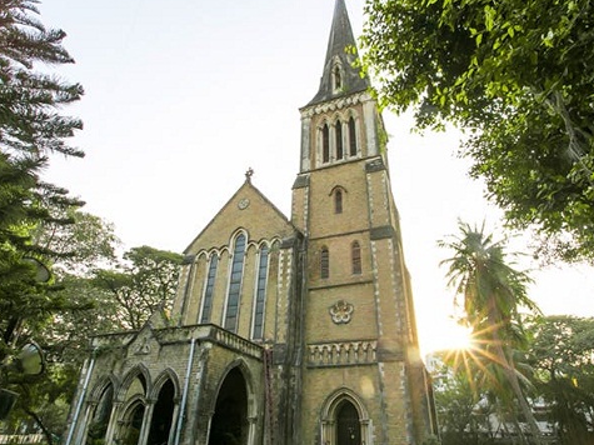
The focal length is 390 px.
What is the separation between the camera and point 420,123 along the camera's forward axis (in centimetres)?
984

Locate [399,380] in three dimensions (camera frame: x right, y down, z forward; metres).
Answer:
(3.96, 6.10, 15.05)

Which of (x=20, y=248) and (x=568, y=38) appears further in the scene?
(x=20, y=248)

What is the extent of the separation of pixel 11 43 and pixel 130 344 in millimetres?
10300

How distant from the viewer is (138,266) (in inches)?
1088

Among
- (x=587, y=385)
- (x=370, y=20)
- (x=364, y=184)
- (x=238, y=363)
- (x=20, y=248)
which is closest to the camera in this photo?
(x=20, y=248)

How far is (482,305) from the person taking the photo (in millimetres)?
19791

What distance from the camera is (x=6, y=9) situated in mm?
7536

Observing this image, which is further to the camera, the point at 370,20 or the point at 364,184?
the point at 364,184

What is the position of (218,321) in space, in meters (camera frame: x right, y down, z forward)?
(-3.81, 4.81, 18.87)

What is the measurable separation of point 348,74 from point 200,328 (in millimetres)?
19645

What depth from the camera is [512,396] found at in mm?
26153

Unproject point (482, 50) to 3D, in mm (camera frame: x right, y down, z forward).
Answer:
(2540, -2359, 5305)

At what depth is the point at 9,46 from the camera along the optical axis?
7672 millimetres

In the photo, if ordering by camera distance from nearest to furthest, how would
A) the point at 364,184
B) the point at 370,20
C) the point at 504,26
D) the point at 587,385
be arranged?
the point at 504,26 < the point at 370,20 < the point at 364,184 < the point at 587,385

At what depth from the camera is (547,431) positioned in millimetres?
39226

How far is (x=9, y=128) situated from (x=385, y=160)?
1849 centimetres

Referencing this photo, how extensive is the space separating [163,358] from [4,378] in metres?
6.40

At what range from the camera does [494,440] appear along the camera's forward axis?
112 ft

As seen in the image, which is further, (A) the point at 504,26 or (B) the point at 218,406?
(B) the point at 218,406

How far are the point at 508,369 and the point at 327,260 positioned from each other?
33.1 feet

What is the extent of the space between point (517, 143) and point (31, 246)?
979cm

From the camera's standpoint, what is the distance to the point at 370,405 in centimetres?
1521
